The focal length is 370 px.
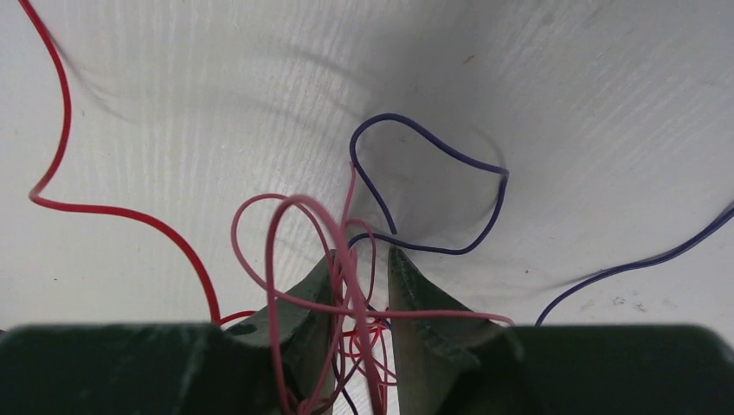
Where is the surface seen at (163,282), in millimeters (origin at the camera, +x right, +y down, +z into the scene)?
(-106, 39, 194)

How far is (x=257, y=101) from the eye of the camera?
0.117 m

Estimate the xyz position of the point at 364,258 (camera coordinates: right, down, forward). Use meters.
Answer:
(0.000, 0.021, 0.155)

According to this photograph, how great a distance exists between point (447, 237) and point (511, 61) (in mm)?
67

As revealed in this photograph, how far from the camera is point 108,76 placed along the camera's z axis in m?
0.120

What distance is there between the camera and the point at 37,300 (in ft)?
0.756

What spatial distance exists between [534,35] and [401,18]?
0.034m

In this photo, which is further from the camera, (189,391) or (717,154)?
(717,154)

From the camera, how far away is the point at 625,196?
0.387ft

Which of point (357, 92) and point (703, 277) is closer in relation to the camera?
point (357, 92)

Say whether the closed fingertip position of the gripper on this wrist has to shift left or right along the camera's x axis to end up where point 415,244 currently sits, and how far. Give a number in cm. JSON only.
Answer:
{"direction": "right", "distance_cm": 2.1}

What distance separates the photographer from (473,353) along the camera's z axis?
40 millimetres

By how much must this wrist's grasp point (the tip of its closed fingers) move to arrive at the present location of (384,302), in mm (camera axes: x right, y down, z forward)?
(11, 26, 21)

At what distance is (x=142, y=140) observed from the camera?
135 mm

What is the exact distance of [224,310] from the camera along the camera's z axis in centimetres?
20.3

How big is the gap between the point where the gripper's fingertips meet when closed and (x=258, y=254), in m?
0.049

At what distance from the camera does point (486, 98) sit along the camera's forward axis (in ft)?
0.345

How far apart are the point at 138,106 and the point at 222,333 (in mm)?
119

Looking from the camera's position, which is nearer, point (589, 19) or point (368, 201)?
point (589, 19)

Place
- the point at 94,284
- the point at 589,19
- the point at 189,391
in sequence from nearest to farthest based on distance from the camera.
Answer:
the point at 189,391 → the point at 589,19 → the point at 94,284

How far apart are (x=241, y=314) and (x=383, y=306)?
82 millimetres

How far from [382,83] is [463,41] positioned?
0.025 metres

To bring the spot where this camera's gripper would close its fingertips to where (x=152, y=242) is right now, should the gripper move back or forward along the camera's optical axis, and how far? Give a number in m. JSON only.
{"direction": "forward", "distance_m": 0.024}

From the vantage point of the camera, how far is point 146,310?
218mm

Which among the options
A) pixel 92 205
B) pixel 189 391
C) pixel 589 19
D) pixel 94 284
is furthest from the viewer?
pixel 94 284

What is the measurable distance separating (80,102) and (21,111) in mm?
27

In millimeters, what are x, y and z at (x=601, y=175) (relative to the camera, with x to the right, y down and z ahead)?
(74, -10, 114)
